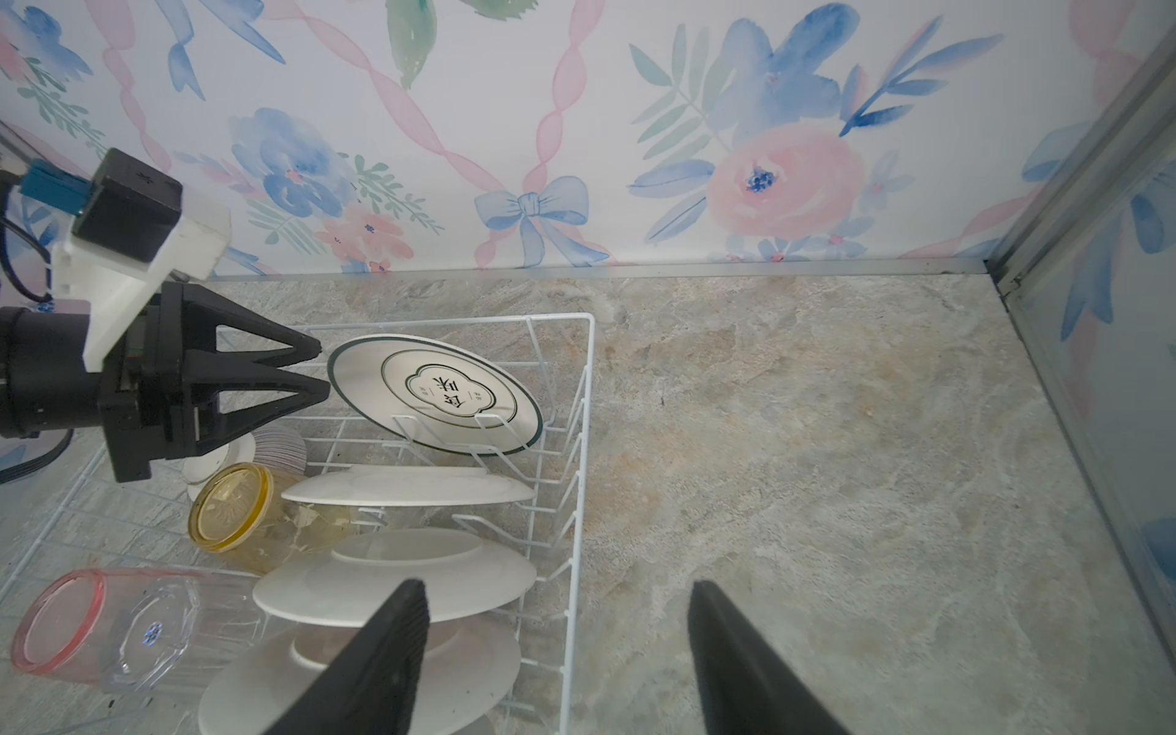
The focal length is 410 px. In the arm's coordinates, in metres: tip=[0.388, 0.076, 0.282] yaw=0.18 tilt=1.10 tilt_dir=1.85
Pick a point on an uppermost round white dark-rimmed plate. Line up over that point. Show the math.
Uppermost round white dark-rimmed plate: pixel (438, 394)
Spot straight below the gripper: (622, 658)
Error right in the image ~ -0.134 m
Error up in the image ~ 0.177 m
Image right, in the arm's axes = (cos(yaw), sin(yaw)) = (cos(0.18), sin(0.18)) = (0.984, 0.179)
Image up, in the arm's axes = (-sin(yaw), cos(yaw)) = (-0.179, 0.984)
Move = error right * image right + error up * image up = -0.134 * (0.984, 0.179) + 0.177 * (-0.179, 0.984) = (-0.164, 0.150) m
Goal = tip + move = (0.388, 0.076) + (-0.164, 0.150) = (0.224, 0.226) m
Length of the move = sqrt((-0.164)**2 + 0.150**2) = 0.222 m
Lined up before moving (within 0.02 m)? 0.222 >= 0.02, so no
